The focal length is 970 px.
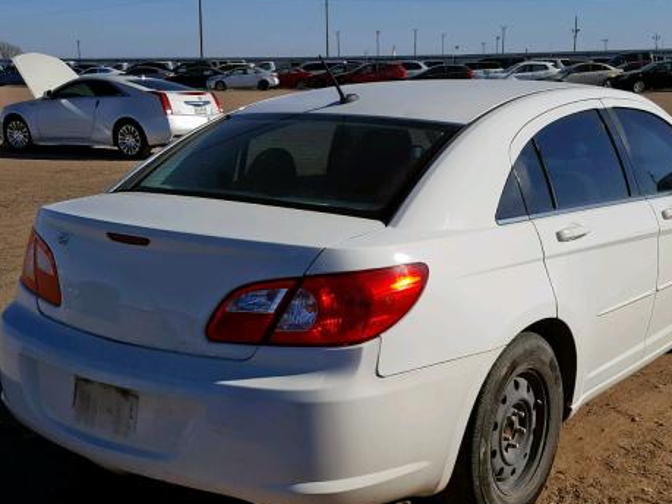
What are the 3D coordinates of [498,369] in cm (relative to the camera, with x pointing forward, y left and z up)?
(340, -58, -42)

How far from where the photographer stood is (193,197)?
150 inches

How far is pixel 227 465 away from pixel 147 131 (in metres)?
14.5

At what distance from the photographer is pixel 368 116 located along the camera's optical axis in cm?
410

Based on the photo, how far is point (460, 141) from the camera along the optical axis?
3698 mm

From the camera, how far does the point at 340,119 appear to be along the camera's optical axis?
4136mm

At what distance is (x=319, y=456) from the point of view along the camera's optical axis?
2.96m

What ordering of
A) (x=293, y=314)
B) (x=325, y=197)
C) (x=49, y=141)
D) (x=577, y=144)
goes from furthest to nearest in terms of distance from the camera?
(x=49, y=141)
(x=577, y=144)
(x=325, y=197)
(x=293, y=314)

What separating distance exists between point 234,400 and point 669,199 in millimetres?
2765

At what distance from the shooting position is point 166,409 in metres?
3.09

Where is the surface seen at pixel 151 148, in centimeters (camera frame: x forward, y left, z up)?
(1769, 333, 186)

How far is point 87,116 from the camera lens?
17698 millimetres

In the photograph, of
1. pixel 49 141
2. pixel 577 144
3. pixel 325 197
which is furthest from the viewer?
pixel 49 141

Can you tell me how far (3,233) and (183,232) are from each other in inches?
283

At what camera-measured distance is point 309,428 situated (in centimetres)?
293

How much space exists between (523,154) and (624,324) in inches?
38.4

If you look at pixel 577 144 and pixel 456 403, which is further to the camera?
pixel 577 144

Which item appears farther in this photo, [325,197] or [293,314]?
[325,197]

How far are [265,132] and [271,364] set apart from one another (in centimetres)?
152

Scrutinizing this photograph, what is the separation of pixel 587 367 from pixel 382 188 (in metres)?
1.24

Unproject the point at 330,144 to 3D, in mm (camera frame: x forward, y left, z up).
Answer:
(4028, 24, 446)

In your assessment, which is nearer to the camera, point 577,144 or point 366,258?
point 366,258

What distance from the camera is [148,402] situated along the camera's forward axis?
10.3 feet
